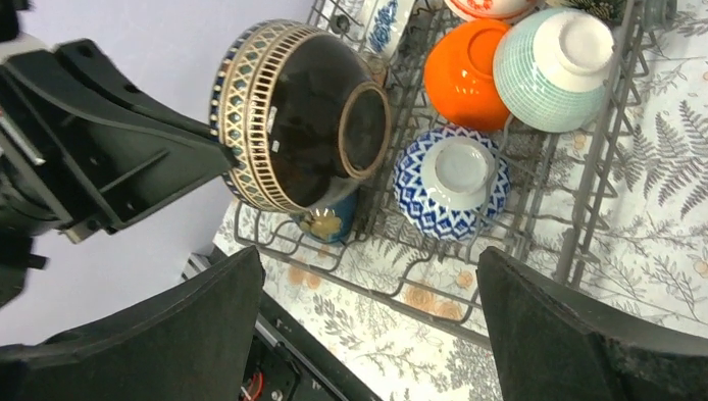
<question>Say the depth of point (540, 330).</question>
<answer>Point (540, 330) sits 9.2 centimeters from the camera.</answer>
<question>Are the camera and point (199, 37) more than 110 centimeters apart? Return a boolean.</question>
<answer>False</answer>
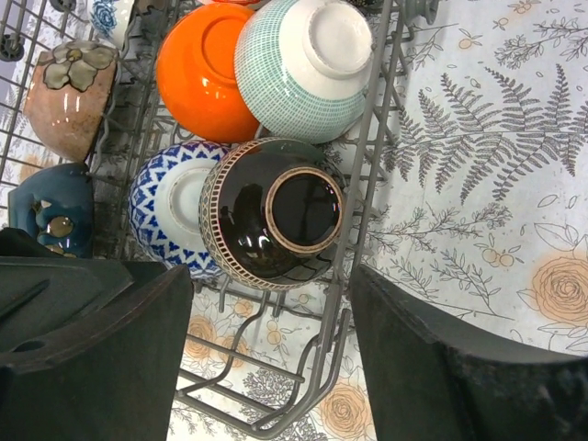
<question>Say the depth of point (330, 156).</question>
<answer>Point (330, 156) sits 33.8 centimeters from the camera.</answer>
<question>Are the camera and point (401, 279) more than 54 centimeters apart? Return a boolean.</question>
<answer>False</answer>
